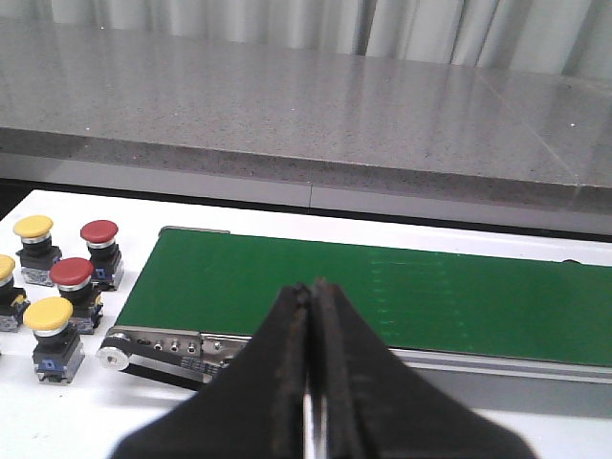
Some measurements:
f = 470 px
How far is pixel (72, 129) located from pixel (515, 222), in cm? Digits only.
66
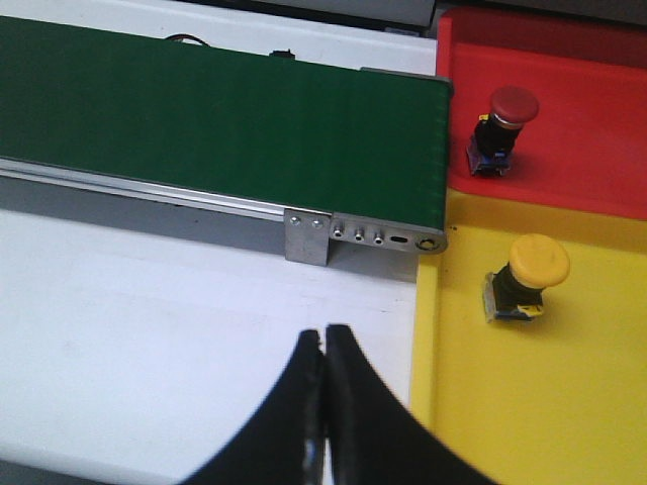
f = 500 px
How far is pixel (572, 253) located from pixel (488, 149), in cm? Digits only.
11
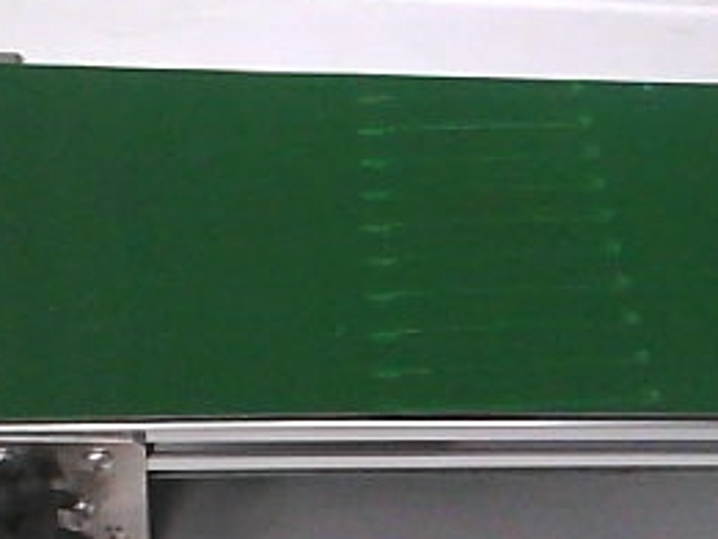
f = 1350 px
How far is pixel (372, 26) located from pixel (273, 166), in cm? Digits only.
19
